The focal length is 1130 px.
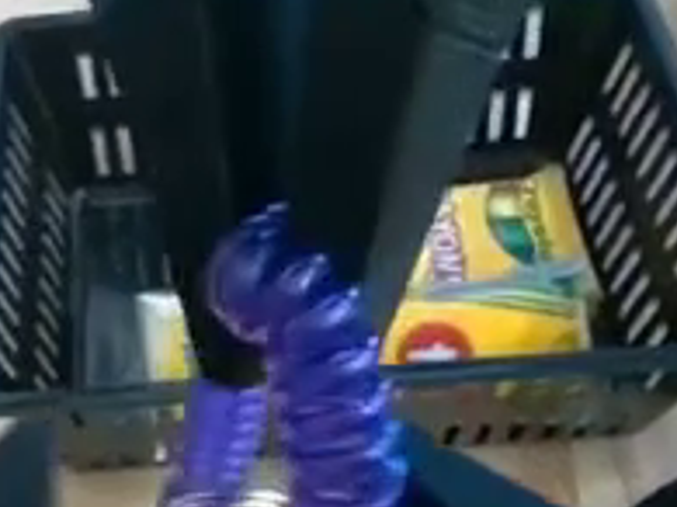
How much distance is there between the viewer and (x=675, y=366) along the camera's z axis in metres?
0.22

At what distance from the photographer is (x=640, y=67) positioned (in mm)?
273

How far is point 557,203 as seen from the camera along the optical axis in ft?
0.92

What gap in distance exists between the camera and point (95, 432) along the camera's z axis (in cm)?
23.0

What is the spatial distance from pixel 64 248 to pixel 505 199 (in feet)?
0.36

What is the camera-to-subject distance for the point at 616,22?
28.2cm

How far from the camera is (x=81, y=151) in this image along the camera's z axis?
0.29m

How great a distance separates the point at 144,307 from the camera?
25.8cm

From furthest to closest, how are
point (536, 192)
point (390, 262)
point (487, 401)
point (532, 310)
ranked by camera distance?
point (536, 192), point (532, 310), point (487, 401), point (390, 262)

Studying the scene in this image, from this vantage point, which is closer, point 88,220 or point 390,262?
point 390,262

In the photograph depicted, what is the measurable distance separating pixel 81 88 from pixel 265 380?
7.45 inches

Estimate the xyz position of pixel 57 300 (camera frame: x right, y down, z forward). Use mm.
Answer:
(-68, 11, 265)

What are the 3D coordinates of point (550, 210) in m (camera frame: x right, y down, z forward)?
(0.048, -0.010, 0.279)

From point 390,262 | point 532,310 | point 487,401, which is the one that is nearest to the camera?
point 390,262

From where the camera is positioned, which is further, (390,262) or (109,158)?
(109,158)

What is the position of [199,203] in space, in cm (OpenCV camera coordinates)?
(-1.3, -0.5, 10.4)

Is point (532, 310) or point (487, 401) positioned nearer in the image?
point (487, 401)

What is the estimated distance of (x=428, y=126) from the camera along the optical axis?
0.10 m

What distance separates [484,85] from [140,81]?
30 millimetres

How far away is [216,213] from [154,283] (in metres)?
0.18

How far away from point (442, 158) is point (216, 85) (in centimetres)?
2.1

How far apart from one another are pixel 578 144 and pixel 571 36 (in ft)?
0.09

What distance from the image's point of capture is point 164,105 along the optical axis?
0.336 feet
